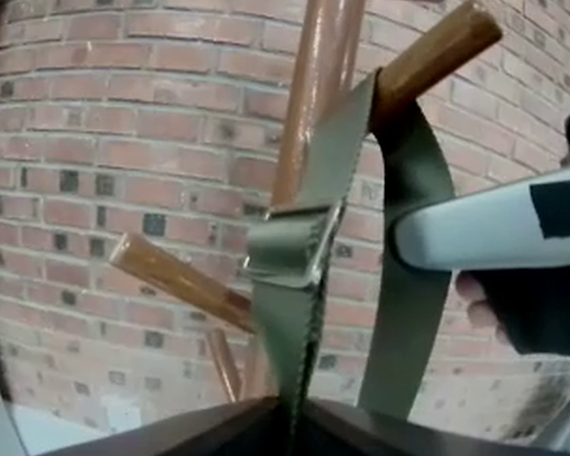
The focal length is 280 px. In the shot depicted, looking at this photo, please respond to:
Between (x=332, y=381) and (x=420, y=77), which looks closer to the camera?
(x=420, y=77)

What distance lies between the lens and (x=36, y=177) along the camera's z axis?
17.50 inches

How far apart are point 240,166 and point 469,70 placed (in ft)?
1.59

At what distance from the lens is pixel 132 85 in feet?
1.44

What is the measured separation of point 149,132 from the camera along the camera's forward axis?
454mm

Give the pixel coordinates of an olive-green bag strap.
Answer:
[387, 244]

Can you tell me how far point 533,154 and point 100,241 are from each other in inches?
36.27

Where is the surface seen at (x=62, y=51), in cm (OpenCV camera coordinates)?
(-40.8, -34.1, 41.2)

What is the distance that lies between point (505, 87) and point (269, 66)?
48.6 cm

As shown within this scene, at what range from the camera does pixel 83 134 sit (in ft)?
1.45

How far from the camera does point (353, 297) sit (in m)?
0.54

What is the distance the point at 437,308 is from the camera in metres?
0.10

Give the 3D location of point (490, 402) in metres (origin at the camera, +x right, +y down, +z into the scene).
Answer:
(0.611, 0.498, 0.625)

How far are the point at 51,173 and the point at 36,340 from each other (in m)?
0.39

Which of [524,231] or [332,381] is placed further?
[332,381]

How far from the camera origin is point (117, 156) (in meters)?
0.46

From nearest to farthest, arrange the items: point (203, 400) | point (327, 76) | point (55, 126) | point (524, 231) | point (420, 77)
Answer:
point (524, 231) < point (420, 77) < point (327, 76) < point (55, 126) < point (203, 400)

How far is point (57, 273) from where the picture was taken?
47.7cm
